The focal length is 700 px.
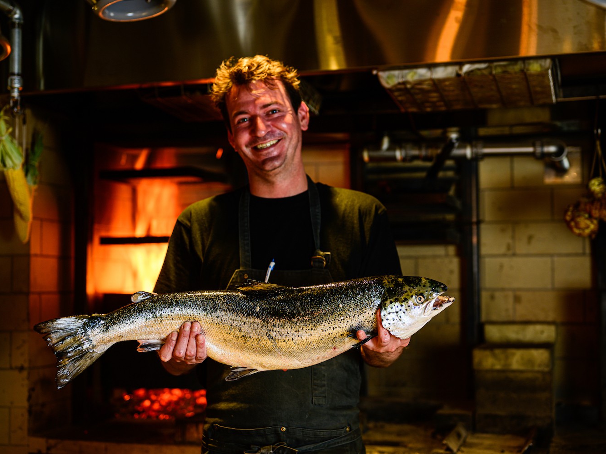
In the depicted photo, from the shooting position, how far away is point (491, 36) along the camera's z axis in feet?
11.6

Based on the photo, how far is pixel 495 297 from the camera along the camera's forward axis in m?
5.58

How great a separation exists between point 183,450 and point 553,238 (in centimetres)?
320

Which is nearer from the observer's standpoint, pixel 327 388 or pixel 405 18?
pixel 327 388

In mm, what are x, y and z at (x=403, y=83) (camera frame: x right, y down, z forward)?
(562, -799, 3883)

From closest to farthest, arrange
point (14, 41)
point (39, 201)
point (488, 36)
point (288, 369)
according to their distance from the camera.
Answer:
1. point (288, 369)
2. point (488, 36)
3. point (14, 41)
4. point (39, 201)

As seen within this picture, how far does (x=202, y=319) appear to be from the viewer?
2.21 meters

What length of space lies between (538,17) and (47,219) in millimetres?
3539

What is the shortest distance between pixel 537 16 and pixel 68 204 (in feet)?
11.7

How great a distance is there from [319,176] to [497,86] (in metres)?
2.07

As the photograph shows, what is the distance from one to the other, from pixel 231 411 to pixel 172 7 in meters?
2.58

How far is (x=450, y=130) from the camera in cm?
531

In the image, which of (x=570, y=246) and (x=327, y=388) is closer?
(x=327, y=388)

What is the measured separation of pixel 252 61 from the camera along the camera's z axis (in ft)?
8.55

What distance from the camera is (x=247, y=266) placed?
251 centimetres

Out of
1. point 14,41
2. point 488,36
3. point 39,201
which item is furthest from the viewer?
point 39,201

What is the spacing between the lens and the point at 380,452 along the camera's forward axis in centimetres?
433

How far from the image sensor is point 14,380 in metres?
4.73

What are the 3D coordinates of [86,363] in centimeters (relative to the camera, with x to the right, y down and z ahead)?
(-66, 42, 214)

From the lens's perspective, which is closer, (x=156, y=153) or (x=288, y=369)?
(x=288, y=369)

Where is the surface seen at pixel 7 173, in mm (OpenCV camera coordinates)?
(-1927, -352, 4567)

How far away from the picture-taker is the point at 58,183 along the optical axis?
204 inches

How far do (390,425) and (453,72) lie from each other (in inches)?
107
